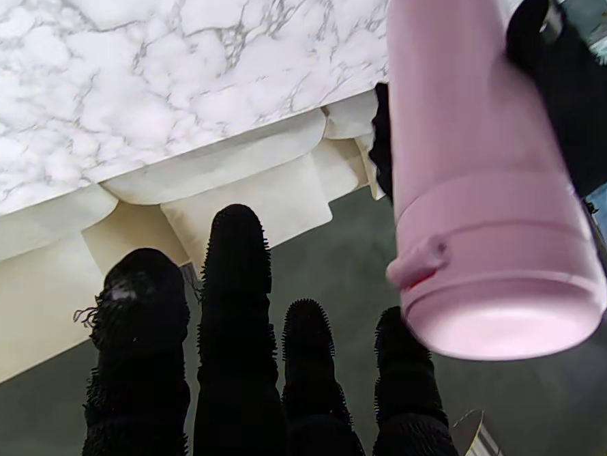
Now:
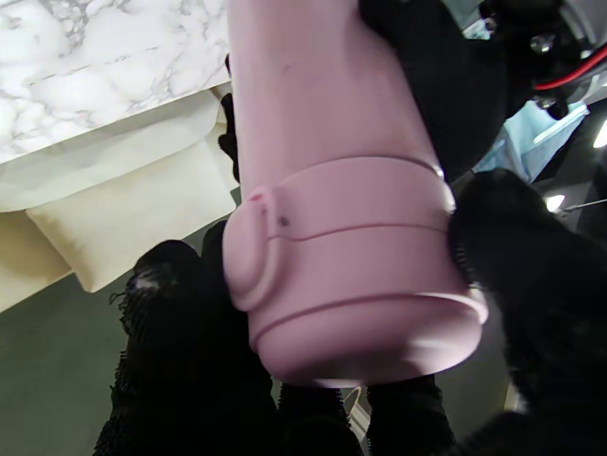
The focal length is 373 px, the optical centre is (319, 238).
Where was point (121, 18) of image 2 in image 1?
[269, 44]
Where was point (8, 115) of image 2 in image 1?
[169, 123]
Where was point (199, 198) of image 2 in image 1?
[300, 205]
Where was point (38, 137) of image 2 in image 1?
[183, 143]
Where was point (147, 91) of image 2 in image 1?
[273, 106]
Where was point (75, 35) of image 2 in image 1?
[232, 58]
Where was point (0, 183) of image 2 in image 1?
[144, 180]
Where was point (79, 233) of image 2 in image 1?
[198, 228]
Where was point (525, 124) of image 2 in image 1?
out of view
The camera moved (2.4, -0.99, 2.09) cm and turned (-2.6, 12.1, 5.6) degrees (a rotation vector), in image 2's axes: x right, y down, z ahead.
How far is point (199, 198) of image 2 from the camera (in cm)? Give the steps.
Match in image 1: (300, 205)
Lens distortion: small
Corrected for the turn = (300, 205) rotated by (2.6, -12.1, -5.6) degrees = (215, 192)
Shift in x = 215 − 199 = 16 px
Pixels from centre = 215 − 319 = -104 px
Depth = (focal length × move right − pixels from centre × move ahead) ÷ shift = (373 × 2.4 − (-104) × 2.09) ÷ 16 = (895.2 − (-217.36)) ÷ 16 = 1112.56 ÷ 16 = 69.5 cm
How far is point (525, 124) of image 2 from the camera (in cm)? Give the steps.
Match in image 1: out of view, so can't triangulate
Depth by eye ≈ 239.3 cm
